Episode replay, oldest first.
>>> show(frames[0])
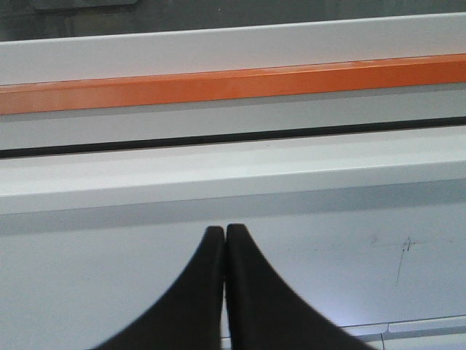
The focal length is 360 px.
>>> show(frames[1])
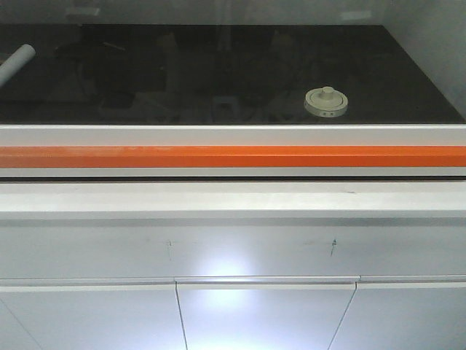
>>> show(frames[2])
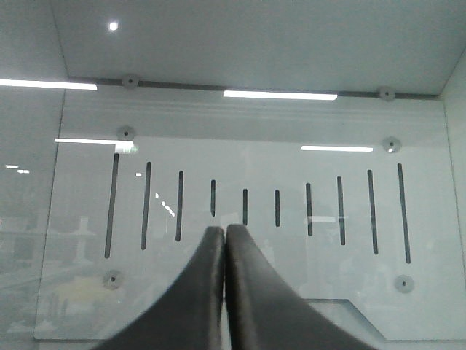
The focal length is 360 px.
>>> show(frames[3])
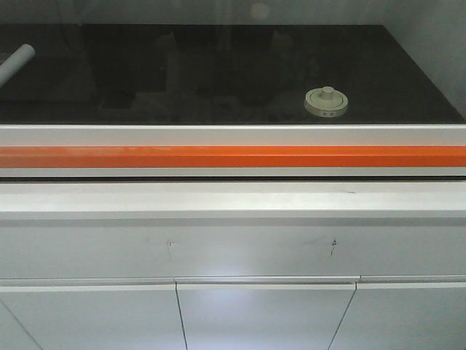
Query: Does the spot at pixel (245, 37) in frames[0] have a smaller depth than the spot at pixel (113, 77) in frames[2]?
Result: yes
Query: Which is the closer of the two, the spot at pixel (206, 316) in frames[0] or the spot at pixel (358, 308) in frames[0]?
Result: the spot at pixel (206, 316) in frames[0]
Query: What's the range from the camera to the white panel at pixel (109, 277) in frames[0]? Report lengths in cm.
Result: 36.0 centimetres
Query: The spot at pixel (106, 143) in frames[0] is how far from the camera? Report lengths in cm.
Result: 35.2 centimetres
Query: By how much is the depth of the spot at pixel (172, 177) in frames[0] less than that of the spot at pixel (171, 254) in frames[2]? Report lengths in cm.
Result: 74.0 centimetres
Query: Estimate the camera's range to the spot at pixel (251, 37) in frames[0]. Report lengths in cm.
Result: 32.0 centimetres
